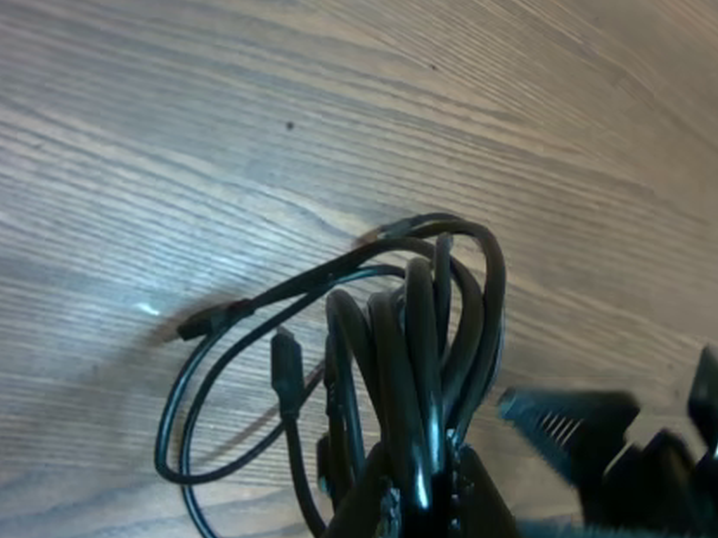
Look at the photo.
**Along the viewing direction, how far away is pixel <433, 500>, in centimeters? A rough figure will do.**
8 cm.

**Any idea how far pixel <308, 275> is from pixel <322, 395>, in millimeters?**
70 mm.

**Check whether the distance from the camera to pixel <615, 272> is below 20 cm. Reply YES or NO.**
NO.

